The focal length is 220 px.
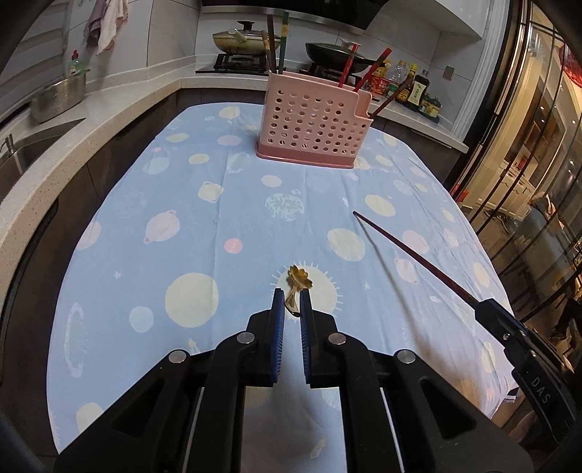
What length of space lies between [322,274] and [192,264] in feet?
0.437

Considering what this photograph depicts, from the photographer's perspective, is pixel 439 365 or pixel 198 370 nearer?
pixel 198 370

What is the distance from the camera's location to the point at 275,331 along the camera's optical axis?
0.087 metres

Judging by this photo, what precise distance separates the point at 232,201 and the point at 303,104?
183 mm

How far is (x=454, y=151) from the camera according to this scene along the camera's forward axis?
860 mm

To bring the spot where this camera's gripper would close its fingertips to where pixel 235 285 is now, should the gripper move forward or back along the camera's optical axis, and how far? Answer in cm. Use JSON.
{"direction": "forward", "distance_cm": 7.0}

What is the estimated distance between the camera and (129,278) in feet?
0.576

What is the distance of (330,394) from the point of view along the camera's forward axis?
0.150 metres

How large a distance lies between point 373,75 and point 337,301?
1266 millimetres

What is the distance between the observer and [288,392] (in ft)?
0.480

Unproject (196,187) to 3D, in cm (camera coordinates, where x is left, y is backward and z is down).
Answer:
(12.8, -27.8, -6.5)

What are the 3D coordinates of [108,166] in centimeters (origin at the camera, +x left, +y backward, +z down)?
(38.2, -33.2, -14.6)

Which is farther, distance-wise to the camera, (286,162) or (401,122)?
(401,122)

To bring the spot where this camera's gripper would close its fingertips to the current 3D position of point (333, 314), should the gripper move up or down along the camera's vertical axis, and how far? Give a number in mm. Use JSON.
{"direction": "down", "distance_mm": 40}

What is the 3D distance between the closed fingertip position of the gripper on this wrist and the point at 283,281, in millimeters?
86

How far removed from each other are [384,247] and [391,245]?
0.050ft

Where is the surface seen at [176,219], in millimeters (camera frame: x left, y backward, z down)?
(134, -235, -19)

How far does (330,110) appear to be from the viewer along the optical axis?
306mm

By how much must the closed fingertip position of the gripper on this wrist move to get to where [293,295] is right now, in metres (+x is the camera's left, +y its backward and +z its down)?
(-0.002, -0.076, 0.021)

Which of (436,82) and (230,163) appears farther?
(436,82)

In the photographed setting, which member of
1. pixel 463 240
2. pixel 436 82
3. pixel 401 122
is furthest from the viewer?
pixel 436 82

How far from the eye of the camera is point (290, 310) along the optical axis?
0.196 m

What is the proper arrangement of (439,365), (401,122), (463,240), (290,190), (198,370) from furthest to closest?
1. (401,122)
2. (463,240)
3. (290,190)
4. (439,365)
5. (198,370)

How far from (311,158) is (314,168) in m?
0.020

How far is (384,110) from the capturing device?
28.16 inches

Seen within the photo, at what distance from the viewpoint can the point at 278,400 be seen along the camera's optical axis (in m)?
0.140

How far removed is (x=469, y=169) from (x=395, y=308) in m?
1.128
